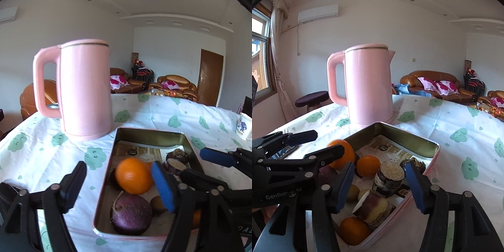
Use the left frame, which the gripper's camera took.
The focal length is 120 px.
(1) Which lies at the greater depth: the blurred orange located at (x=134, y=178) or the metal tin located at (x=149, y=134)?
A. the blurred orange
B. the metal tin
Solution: B
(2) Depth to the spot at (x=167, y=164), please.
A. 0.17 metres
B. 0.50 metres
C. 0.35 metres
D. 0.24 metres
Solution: A
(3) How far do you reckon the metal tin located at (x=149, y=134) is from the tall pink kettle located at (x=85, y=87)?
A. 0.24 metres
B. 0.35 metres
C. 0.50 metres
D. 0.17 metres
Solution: D
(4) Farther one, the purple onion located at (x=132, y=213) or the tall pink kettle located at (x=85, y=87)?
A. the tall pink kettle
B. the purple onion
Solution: A
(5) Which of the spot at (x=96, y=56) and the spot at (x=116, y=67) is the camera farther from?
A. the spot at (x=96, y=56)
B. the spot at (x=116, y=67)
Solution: B
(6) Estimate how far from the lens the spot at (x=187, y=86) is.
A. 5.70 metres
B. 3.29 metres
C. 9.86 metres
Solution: B
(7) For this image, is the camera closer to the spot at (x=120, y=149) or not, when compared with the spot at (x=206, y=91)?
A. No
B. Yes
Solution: B
